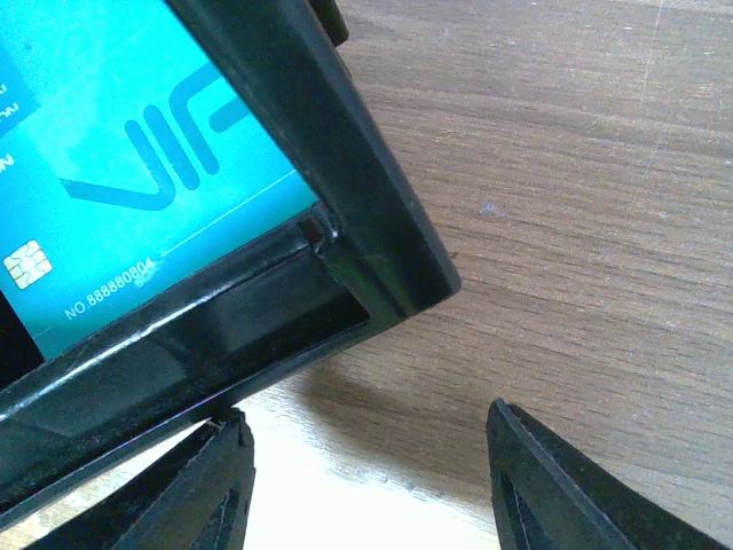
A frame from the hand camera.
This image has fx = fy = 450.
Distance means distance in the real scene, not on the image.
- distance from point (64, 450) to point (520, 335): 9.3 cm
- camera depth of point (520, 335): 9.8 cm
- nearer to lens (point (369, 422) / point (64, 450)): point (64, 450)
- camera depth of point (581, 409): 9.6 cm
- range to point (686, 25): 9.0 cm
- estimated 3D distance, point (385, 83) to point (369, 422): 7.9 cm
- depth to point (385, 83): 10.3 cm
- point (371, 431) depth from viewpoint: 10.6 cm
